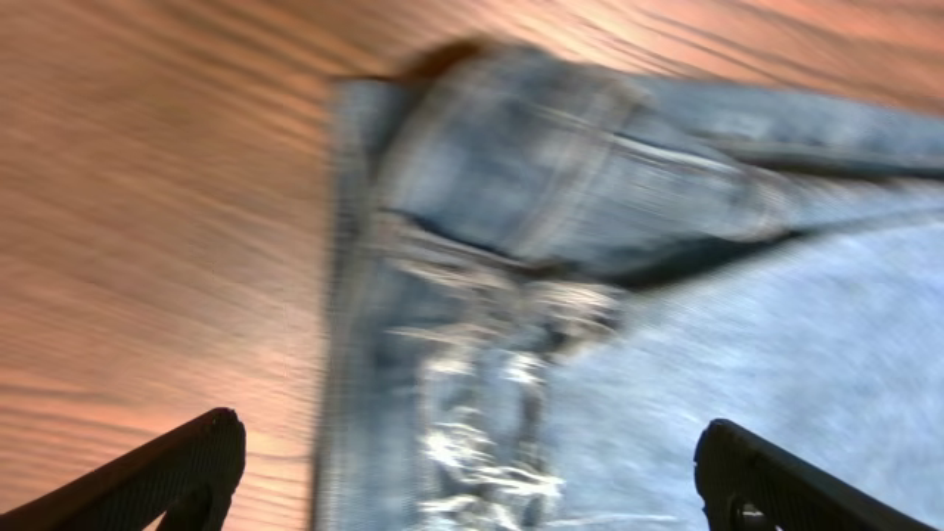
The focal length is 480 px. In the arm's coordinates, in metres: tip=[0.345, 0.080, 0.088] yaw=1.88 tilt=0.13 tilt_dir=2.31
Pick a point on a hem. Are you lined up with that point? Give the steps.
Hem: at (487, 368)
Where the gripper would land: (440, 255)
Error right in the image ≈ 0.019 m
Error up in the image ≈ -0.053 m
Image right, in the arm's axes = (cos(yaw), sin(yaw)) = (cos(1.88), sin(1.88)) = (-0.304, 0.953)
Image up, in the arm's axes = (-sin(yaw), cos(yaw)) = (-0.953, -0.304)
Move = error right · image right + error up · image up = 0.019 · (-0.304, 0.953) + (-0.053) · (-0.953, -0.304) = (0.045, 0.034) m
New position = tip + move = (0.345, 0.080) + (0.045, 0.034) = (0.390, 0.114) m
Distance to move = √(0.045² + 0.034²) = 0.056 m
Lined up (within 0.02 m)? 0.056 ≥ 0.02, so no
